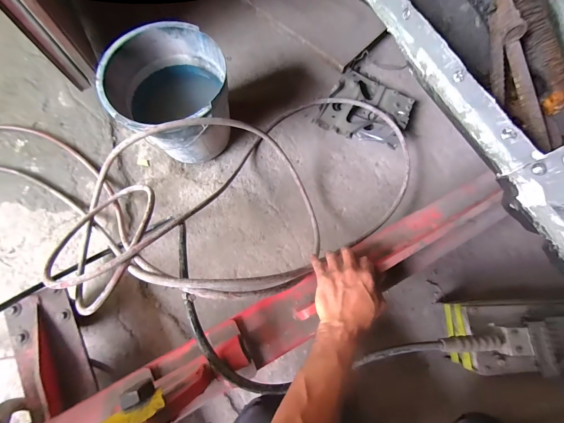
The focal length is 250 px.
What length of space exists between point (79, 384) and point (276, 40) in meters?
1.04

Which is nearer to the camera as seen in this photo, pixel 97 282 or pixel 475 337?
pixel 475 337

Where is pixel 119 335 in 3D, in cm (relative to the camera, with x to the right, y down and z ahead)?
(-39.1, 29.8, 61.2)

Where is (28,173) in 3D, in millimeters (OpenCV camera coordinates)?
(-728, -110, 730)

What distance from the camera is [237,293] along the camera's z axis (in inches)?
14.90

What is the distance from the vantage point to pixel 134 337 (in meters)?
0.61

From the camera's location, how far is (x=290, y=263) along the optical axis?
668 millimetres

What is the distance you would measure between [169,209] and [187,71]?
14.69 inches

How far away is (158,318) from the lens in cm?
63.2

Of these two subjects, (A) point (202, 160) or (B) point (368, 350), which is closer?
(B) point (368, 350)

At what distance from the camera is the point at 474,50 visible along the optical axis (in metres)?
0.26

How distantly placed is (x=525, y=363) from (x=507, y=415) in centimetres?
30.0

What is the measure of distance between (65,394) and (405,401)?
0.70 metres

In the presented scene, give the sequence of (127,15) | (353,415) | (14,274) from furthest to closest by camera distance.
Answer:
(127,15) → (14,274) → (353,415)

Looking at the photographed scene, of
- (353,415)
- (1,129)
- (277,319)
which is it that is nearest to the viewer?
(277,319)

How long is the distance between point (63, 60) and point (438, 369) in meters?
1.20

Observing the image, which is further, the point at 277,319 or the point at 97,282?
the point at 97,282

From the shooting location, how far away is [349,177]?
75.6cm

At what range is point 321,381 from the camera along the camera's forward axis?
30.9 centimetres

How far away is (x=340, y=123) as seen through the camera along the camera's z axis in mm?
783

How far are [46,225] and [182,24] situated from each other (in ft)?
2.04

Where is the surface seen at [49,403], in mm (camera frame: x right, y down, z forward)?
(-410, 338, 449)

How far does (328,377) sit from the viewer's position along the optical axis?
31.2 centimetres
